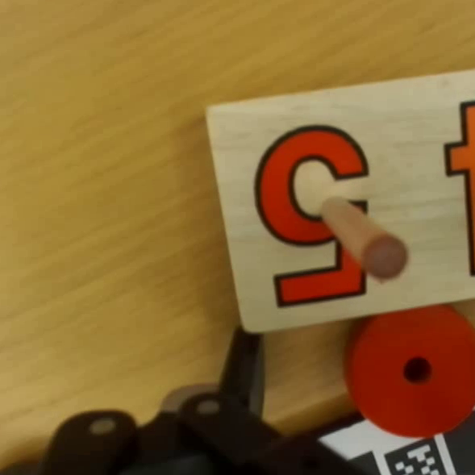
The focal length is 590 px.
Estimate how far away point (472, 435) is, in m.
0.166
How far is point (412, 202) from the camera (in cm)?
13.7
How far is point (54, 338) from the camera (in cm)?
14.9
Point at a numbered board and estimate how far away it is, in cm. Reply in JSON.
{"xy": [404, 144], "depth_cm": 13.4}
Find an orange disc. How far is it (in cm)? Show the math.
Location: (415, 354)
Edges: (406, 310), (427, 435)
Size in the image = √((427 - 406)² + (435 - 310)²) = 127 px
Actual size ≈ 3.4 cm
Distance = focal length · actual size / size in the image = 590 · 3.4 / 127 = 15.8 cm
